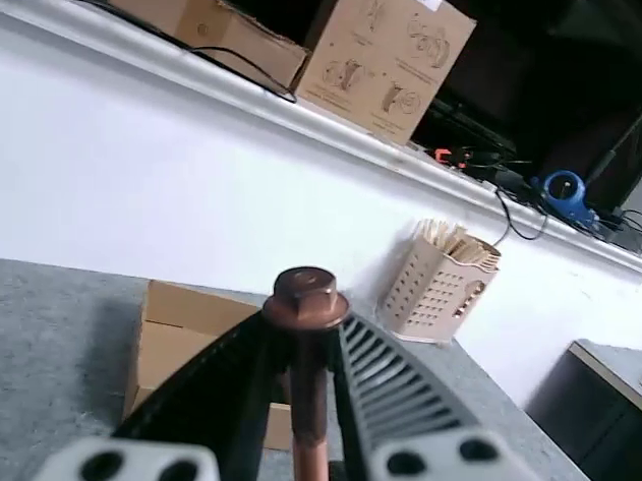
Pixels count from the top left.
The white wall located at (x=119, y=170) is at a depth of 47.1 cm.
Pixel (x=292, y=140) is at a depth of 54.4 cm.
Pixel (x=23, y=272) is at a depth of 46.9 cm.
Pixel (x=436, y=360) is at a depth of 70.2 cm.
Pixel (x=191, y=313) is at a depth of 48.3 cm.
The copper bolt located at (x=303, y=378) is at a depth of 11.7 cm.
